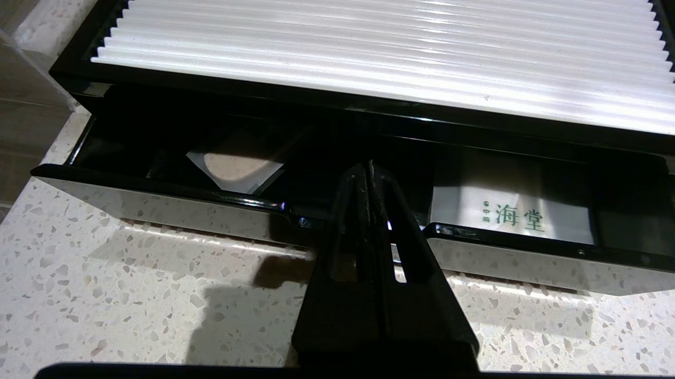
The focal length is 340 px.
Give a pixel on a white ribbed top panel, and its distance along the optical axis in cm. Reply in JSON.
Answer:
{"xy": [369, 53], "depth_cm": 11.3}

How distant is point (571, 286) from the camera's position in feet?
0.442

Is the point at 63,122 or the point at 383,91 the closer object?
the point at 383,91

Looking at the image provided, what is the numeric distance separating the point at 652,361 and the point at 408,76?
14.9cm

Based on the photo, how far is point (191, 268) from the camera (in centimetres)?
15.1

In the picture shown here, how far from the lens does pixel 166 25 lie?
11.9 centimetres

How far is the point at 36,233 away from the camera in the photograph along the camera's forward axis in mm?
158

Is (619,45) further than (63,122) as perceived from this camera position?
No

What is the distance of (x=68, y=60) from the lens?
11.3 centimetres

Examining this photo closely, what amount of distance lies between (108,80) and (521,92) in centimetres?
13.2

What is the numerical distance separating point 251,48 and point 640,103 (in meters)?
0.124

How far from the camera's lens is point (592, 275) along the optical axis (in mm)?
118

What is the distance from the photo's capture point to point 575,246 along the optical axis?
0.108 m

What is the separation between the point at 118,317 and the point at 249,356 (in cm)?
5.8

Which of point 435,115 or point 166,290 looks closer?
point 435,115

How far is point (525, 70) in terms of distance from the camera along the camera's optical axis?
11.0cm

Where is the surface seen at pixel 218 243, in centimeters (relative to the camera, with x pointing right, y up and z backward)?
(-5.4, -2.2, -15.6)

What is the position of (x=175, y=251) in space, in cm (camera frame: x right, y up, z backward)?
(-7.3, -2.6, -15.4)
